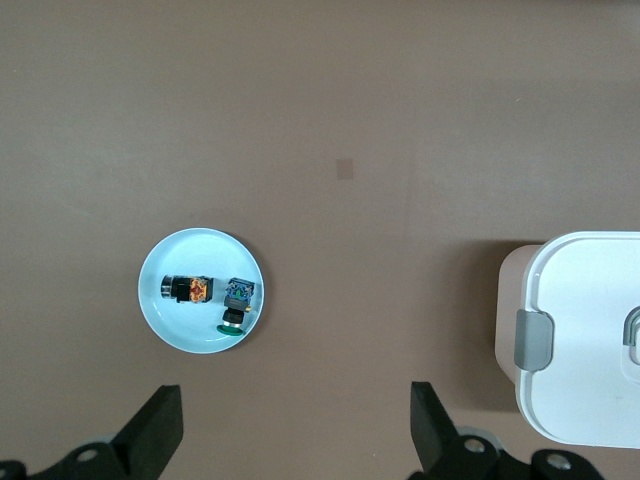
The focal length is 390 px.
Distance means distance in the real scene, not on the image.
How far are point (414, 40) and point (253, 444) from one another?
0.64 meters

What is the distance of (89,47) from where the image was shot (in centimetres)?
56.0

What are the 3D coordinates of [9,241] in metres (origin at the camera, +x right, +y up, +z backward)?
(-0.476, 0.004, -0.582)

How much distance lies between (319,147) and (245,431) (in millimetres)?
443

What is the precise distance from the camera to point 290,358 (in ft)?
1.91

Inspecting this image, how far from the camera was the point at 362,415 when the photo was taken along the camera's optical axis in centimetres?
58.4

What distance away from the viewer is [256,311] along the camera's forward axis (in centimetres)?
56.7

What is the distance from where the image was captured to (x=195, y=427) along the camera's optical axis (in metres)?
0.59

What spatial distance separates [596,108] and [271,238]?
500mm

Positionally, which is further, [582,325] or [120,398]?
[120,398]

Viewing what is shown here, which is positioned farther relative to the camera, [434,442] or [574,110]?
[574,110]

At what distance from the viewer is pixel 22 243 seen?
1.910 feet

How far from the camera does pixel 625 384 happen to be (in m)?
0.41

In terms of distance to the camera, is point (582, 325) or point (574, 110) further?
point (574, 110)

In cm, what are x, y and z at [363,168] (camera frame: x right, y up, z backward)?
(5.8, 10.9, -56.0)

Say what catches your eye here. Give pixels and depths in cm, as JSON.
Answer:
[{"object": "green-capped switch", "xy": [237, 303], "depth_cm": 54.8}, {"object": "orange switch", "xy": [188, 291], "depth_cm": 54.9}, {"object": "plate", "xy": [170, 321], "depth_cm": 58.2}]

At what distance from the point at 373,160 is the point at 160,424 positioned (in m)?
0.48

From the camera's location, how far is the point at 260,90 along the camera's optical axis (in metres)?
0.56
